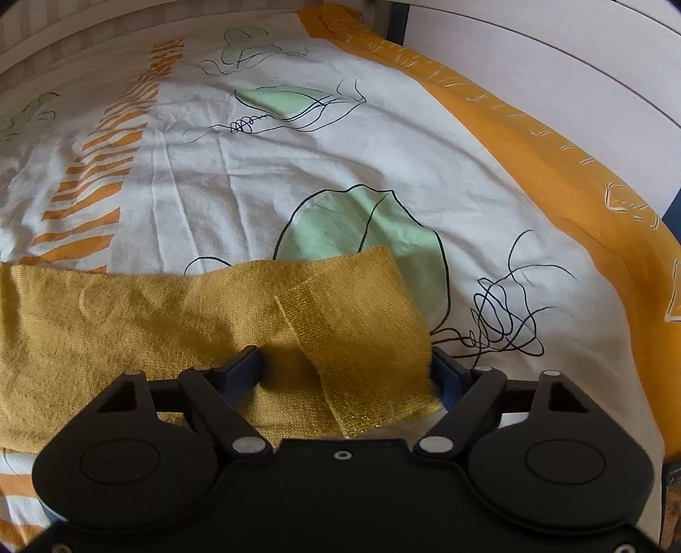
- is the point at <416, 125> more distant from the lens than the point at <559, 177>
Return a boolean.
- True
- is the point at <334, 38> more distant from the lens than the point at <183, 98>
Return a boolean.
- True
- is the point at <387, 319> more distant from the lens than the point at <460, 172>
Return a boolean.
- False
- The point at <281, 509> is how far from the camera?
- Looks like 40 mm.
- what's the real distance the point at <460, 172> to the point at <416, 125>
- Straight line: 76 mm.
